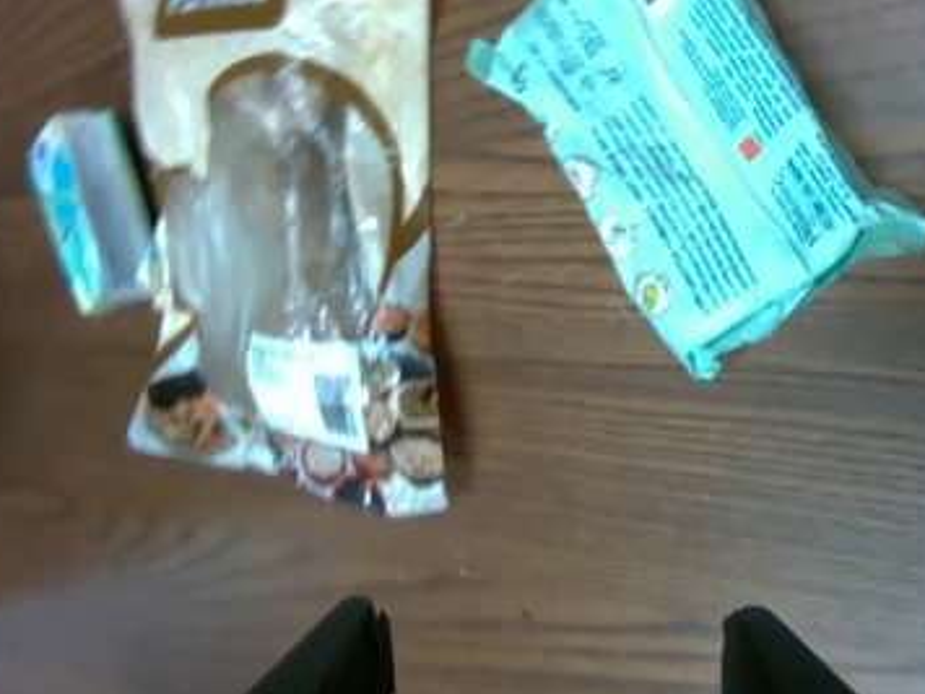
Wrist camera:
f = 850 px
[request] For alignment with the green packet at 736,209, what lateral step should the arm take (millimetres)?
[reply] Right by 40 millimetres
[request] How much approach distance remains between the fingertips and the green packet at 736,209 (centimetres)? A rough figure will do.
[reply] Approximately 14 centimetres
